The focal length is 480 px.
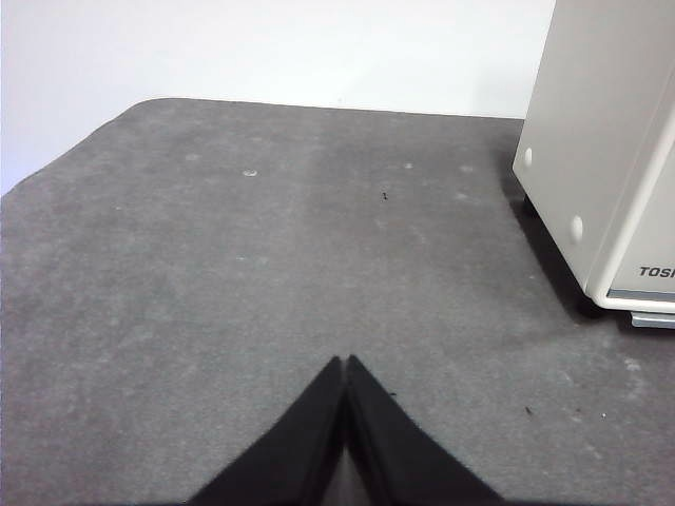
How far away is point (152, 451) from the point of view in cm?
23.2

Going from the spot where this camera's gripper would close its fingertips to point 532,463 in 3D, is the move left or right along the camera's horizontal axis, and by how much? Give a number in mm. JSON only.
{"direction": "right", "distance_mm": 90}

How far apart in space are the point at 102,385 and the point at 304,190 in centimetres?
26.8

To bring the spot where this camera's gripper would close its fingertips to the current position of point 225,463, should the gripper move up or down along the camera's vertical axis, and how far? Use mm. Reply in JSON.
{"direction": "down", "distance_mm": 70}

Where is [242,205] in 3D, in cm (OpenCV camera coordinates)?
(-9.6, -4.5, 44.3)

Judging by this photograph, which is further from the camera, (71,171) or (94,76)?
(94,76)

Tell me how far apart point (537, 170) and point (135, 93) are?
573mm

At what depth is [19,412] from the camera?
0.246 meters

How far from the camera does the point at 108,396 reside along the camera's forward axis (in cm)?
25.7

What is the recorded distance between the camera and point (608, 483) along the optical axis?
0.228 m

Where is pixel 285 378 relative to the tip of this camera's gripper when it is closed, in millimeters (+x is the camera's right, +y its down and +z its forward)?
(-35, 42, 149)

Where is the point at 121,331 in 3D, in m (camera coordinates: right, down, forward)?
(-0.139, 0.048, 0.298)

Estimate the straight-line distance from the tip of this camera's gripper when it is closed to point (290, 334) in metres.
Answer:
0.184

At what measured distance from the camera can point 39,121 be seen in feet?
2.363

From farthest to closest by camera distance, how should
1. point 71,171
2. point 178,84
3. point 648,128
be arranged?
point 178,84 → point 71,171 → point 648,128

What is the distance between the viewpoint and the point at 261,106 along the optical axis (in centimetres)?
69.5

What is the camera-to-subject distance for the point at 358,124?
0.647m

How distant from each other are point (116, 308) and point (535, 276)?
11.86 inches

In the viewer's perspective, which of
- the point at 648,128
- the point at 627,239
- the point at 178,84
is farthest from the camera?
the point at 178,84

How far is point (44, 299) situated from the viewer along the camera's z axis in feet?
1.049

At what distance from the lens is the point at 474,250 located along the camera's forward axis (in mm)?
397

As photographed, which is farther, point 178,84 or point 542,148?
point 178,84

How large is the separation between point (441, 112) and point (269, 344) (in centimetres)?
51.7

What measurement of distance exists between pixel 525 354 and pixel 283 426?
0.245 m

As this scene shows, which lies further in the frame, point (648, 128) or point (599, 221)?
point (599, 221)

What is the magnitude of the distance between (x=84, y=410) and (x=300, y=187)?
0.290 meters

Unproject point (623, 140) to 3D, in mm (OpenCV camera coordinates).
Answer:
(158, -64, 274)
